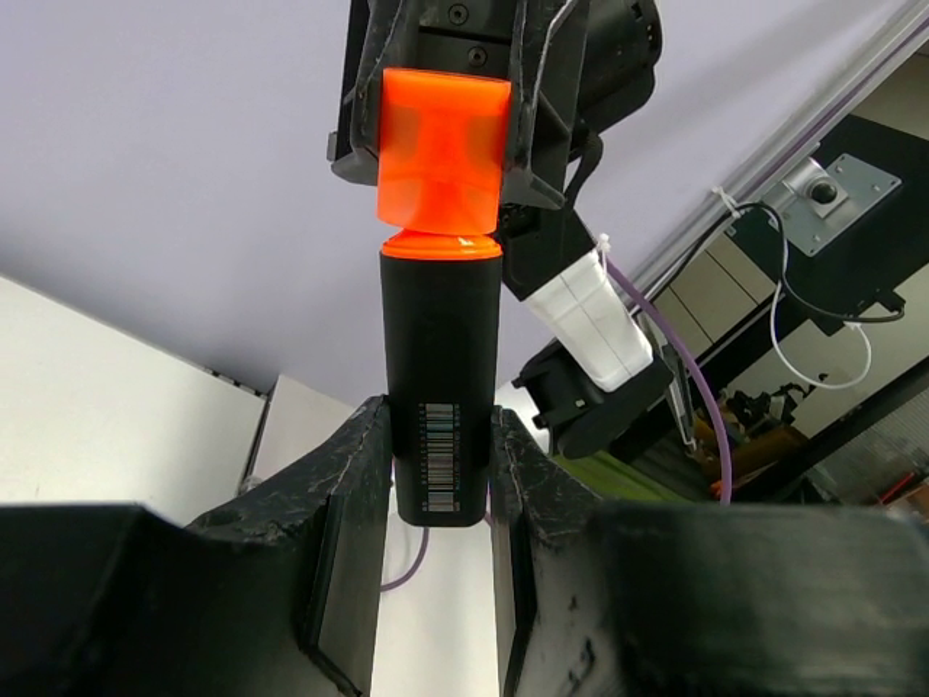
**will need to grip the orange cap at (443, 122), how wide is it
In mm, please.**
About 26 mm.

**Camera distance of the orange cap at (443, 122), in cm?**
About 11.4 cm.

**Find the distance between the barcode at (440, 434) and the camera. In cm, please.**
About 12.3 cm.

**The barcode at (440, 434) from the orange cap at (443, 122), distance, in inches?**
About 2.5 in.

